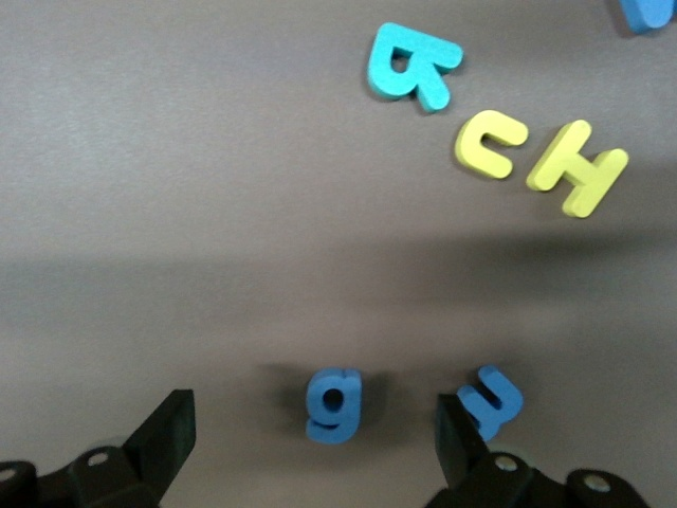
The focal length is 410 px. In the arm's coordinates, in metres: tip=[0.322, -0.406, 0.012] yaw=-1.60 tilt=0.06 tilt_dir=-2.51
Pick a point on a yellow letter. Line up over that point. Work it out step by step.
Yellow letter: at (497, 126)
Going straight down, the gripper lands at: (316, 396)
Error right in the picture ≈ 0.075 m
Error up in the picture ≈ 0.112 m
Picture right, in the arm's axes = (cos(yaw), sin(yaw)) = (cos(-1.60), sin(-1.60)) = (-0.029, -1.000)
Picture up, in the arm's axes = (-sin(yaw), cos(yaw)) = (1.000, -0.029)
Move = error right × picture right + error up × picture up = 0.075 × (-0.029, -1.000) + 0.112 × (1.000, -0.029) = (0.110, -0.078) m
New position = tip + move = (0.322, -0.406) + (0.110, -0.078) = (0.432, -0.484) m
Distance to move = √(0.110² + (-0.078)²) = 0.135 m
Lined up before the move (within 0.02 m)? 0.135 ≥ 0.02, so no
